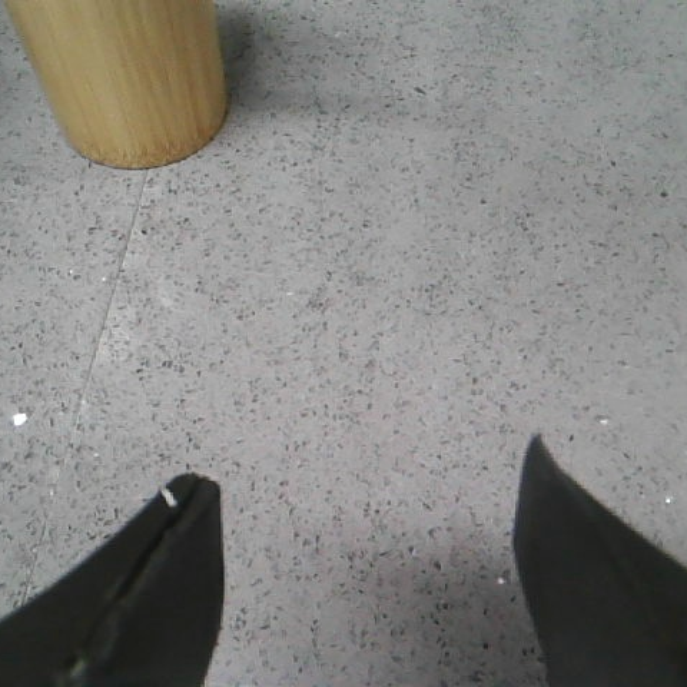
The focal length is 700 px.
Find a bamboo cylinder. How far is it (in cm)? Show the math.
Pixel: (129, 70)
Opposite edges: (42, 84), (223, 84)
Size in pixels = 223 - 42 = 181 px
True size ~ 7.6 cm
Depth = focal length * true size / size in pixels = 700 * 7.6 / 181 = 29.4 cm
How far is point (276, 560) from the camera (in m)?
0.243
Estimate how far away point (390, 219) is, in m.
0.315
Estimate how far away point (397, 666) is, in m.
0.228
